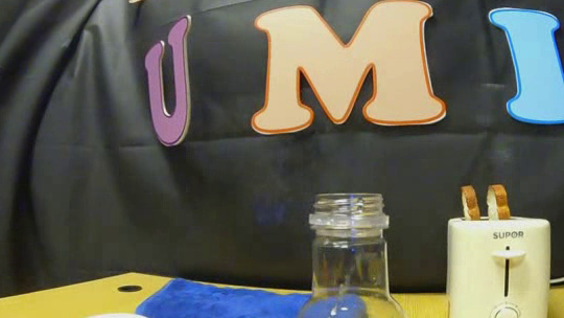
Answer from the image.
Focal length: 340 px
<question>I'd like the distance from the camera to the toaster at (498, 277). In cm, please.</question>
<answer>25.7 cm.</answer>
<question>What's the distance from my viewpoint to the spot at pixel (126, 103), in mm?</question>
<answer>761 mm.</answer>
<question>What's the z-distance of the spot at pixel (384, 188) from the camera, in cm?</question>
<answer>51.6 cm.</answer>
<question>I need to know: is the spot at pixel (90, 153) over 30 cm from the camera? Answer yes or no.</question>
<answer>Yes.</answer>
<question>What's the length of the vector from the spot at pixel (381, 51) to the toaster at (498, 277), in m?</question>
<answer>0.445 m.</answer>
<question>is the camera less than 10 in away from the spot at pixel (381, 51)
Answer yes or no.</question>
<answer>No.</answer>
